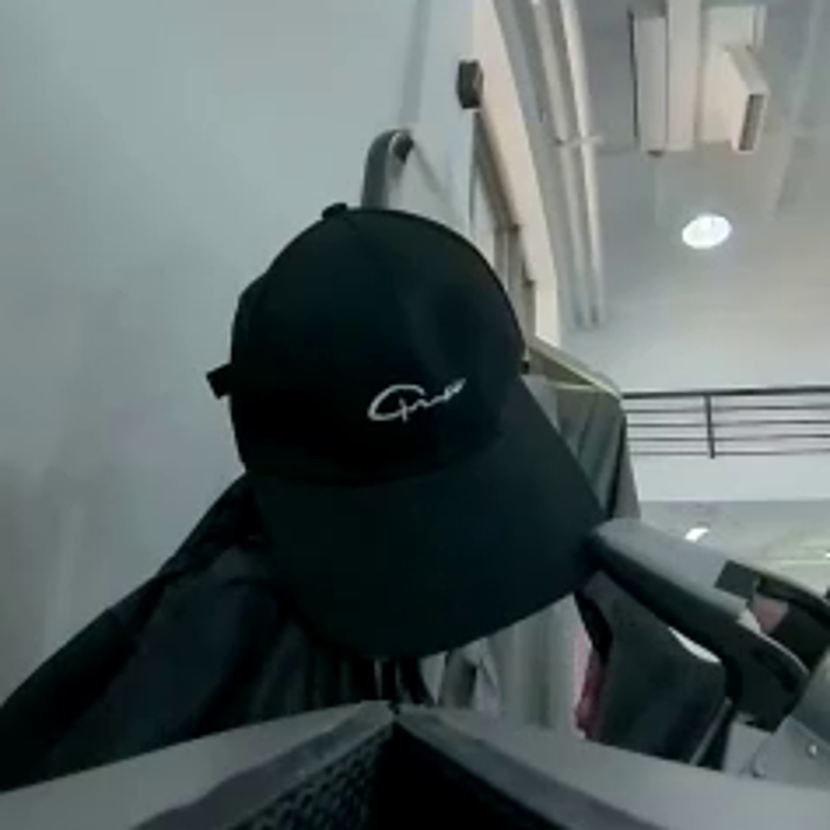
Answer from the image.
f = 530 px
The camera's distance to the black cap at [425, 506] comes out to 0.235 meters.
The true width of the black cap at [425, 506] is 0.143 meters.
